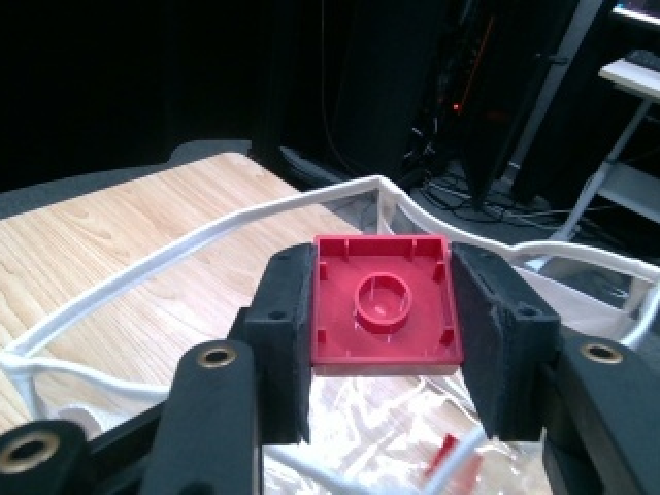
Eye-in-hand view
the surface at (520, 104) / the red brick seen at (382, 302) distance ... 1.64 meters
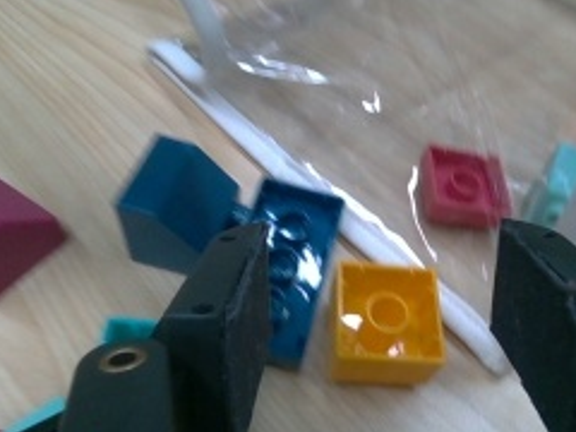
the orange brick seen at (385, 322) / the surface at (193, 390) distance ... 0.10 meters
